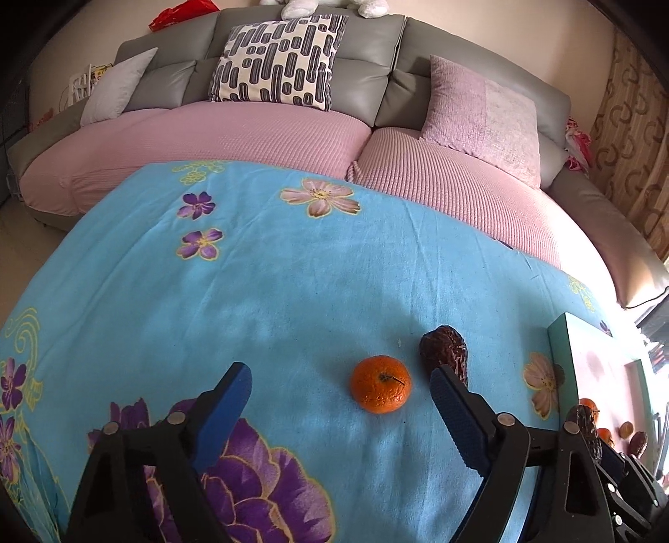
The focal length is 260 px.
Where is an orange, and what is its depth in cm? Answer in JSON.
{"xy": [379, 381], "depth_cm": 13.7}
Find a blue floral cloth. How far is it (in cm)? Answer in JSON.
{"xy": [203, 266], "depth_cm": 18.4}
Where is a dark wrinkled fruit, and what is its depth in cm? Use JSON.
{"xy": [442, 346], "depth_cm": 15.5}
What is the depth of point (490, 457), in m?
0.06
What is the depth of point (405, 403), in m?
0.15
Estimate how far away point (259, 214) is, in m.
0.23
